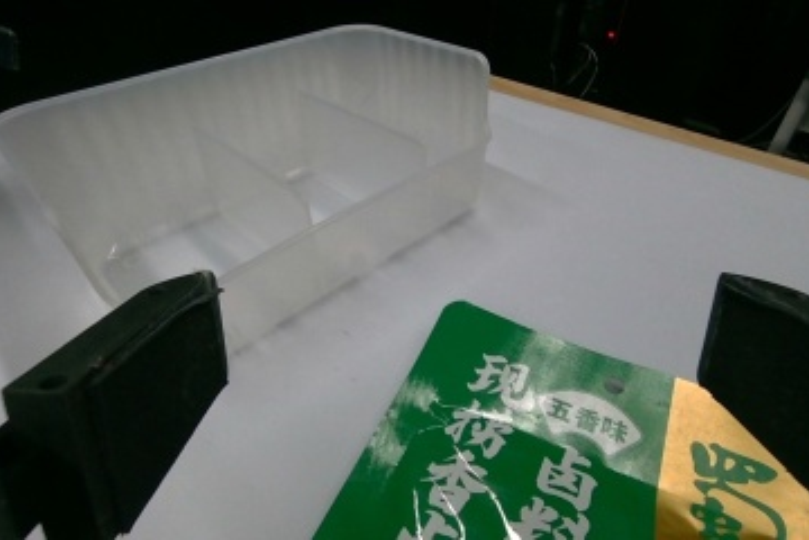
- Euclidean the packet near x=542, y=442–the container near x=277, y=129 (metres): 0.26
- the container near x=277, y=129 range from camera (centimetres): 33
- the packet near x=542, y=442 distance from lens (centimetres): 19
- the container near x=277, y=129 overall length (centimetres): 25
